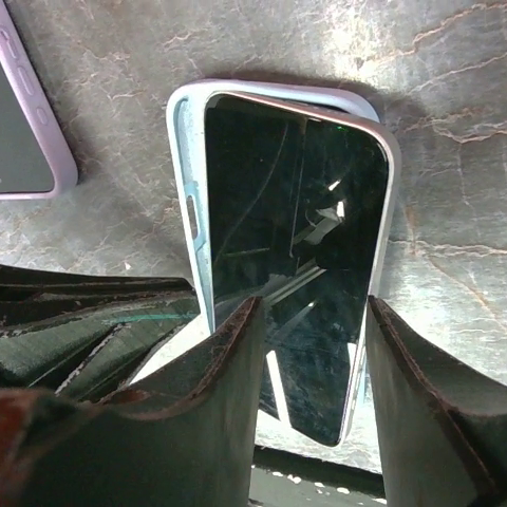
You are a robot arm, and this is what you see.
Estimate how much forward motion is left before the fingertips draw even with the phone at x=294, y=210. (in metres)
Approx. 0.028 m.
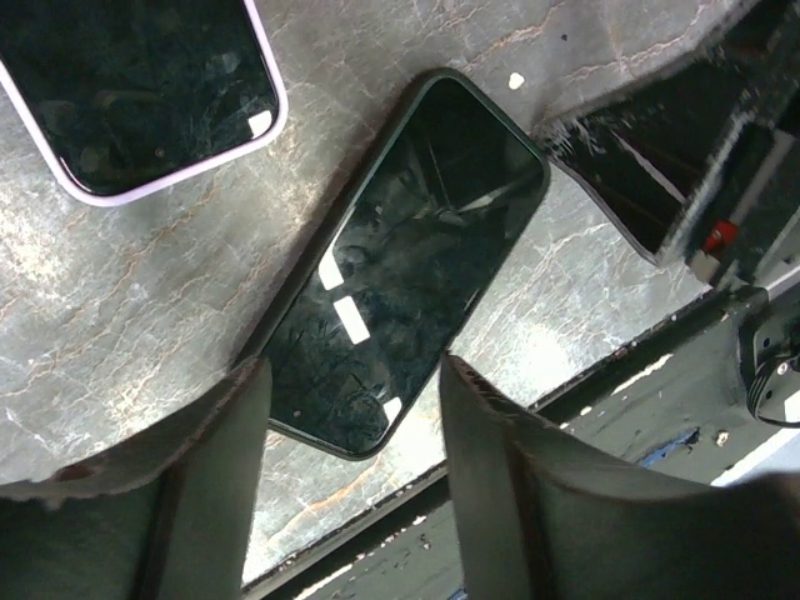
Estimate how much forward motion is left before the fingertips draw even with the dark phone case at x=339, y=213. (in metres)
Approx. 0.073 m.
